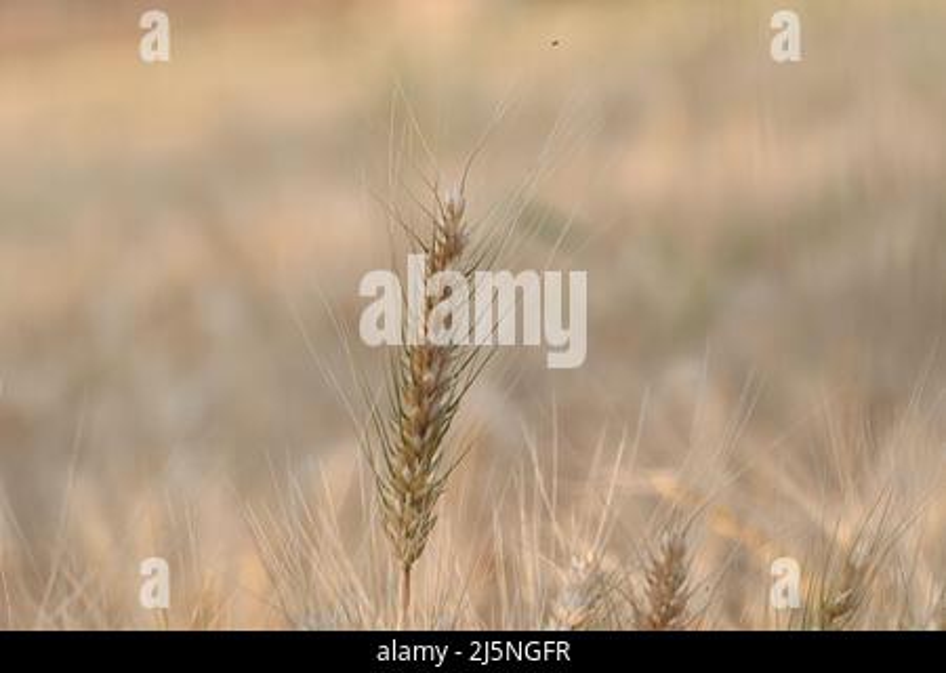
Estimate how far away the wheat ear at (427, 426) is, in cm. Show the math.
Endpoints: (460, 190), (403, 624)
Physical span: about 10.8 cm
Span in the image = sqrt((460 - 403)^2 + (624 - 190)^2) = 438 px
Focal length: about 3070 px
Depth = focal length * physical span / span in the image = 3070 * 10.8 / 438 = 75.7 cm
